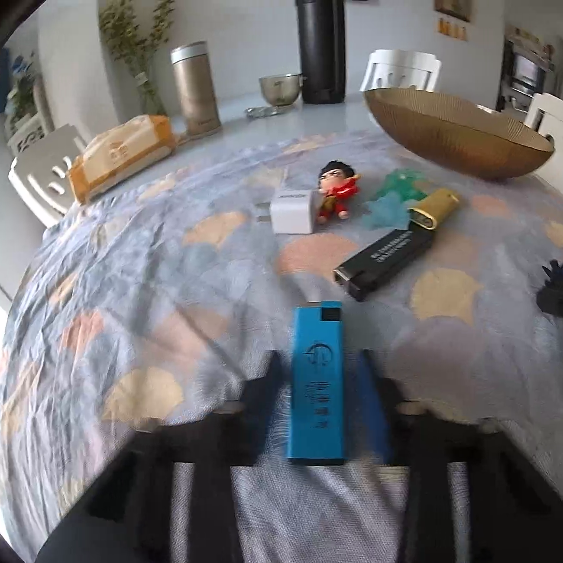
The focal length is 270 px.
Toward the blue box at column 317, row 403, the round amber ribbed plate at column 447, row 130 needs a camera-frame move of 11.8 cm to the left, 19.2 cm down and 8.7 cm back.
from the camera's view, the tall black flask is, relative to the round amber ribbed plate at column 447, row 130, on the left.
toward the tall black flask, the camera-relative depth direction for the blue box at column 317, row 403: farther
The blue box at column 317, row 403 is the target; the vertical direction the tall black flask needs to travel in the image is down.
